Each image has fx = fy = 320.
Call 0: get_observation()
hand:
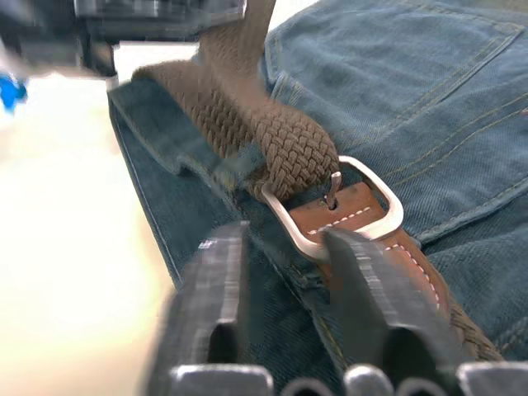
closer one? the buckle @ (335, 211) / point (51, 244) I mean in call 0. the buckle @ (335, 211)
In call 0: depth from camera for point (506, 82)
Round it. 18 cm
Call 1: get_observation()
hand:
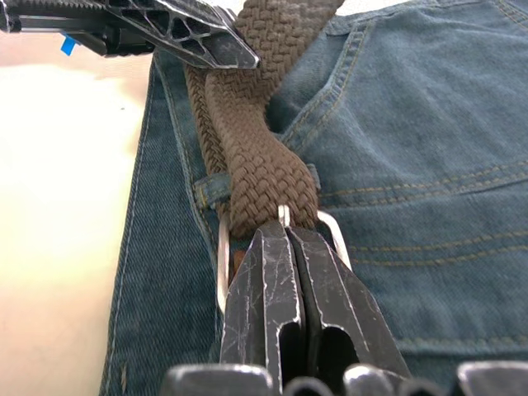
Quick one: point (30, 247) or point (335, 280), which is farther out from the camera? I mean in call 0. point (30, 247)
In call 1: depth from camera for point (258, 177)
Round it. 11 cm
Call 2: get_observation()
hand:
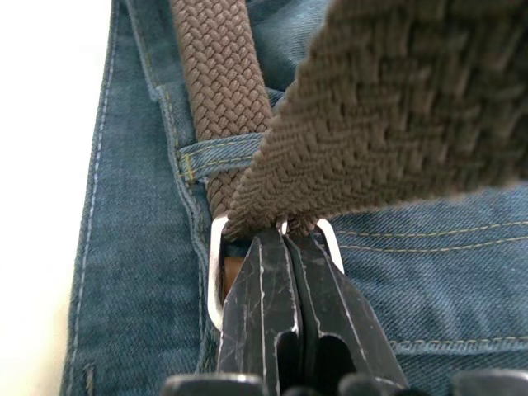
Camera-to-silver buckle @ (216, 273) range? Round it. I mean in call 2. 9 cm
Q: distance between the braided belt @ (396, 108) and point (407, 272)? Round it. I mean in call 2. 6 cm
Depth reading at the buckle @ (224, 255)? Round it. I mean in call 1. 10 cm
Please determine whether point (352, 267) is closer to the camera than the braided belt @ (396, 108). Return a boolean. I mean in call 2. false
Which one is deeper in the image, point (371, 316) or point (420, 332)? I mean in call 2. point (420, 332)
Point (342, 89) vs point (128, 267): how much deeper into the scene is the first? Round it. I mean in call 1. 5 cm
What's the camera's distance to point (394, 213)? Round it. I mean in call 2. 11 cm
